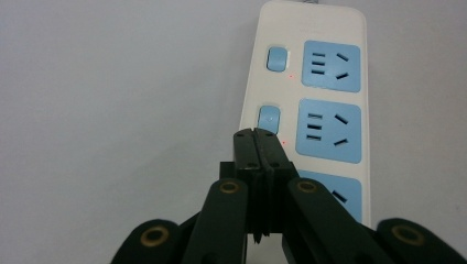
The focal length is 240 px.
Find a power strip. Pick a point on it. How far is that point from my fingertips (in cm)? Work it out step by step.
Where the fingertips would meet: pixel (253, 148), depth ≈ 11.4 cm
Power strip: pixel (305, 103), depth ≈ 13.7 cm
Forward = object depth - fingertip depth = 13.7 - 11.4 = 2.3 cm
Right of the fingertips ≈ 3.2 cm
Down from the fingertips ≈ -2.4 cm
Distance = sqrt(forward^2 + right^2 + down^2) = sqrt(2.3^2 + 3.2^2 + (-2.4)^2) = 4.6 cm
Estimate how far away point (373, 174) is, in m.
0.15
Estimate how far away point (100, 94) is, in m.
0.18
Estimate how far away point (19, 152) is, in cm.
16.3
